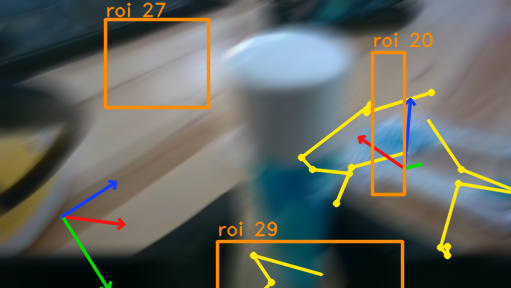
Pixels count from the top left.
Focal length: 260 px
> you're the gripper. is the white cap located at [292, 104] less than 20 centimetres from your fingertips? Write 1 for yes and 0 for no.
1
